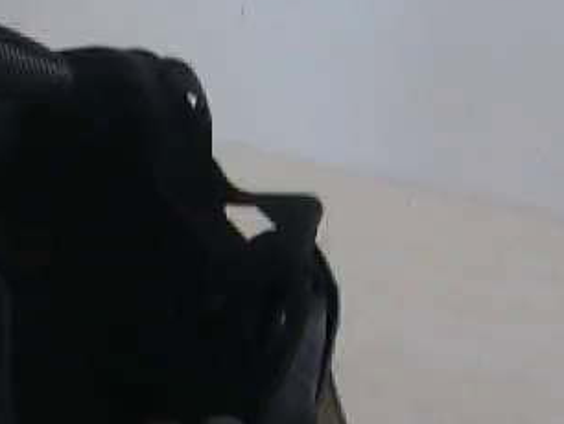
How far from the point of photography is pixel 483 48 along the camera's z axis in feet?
2.136

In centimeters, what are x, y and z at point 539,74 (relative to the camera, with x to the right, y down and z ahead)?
(17.7, -9.5, 65.9)

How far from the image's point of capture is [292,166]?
684 millimetres

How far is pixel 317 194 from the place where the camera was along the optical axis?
2.154 feet

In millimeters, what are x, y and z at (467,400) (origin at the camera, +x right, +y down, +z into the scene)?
(96, 99, 484)

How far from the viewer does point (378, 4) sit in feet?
2.092

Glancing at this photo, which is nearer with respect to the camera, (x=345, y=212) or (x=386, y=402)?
(x=386, y=402)

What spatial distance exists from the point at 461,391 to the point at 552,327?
0.372 ft

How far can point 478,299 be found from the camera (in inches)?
22.96

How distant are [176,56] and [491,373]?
314 mm

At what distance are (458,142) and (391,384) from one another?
0.259m

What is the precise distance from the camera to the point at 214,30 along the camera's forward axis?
2.129 feet

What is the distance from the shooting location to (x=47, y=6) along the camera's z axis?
64.3 cm

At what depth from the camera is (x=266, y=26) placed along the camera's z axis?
0.647 meters

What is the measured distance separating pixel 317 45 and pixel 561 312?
9.55 inches

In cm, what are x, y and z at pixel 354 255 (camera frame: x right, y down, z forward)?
(4.7, 2.8, 59.3)

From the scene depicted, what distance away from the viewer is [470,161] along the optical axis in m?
0.691

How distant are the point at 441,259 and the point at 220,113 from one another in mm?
194

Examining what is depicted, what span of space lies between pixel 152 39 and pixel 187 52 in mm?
27

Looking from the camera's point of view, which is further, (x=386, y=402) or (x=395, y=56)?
(x=395, y=56)
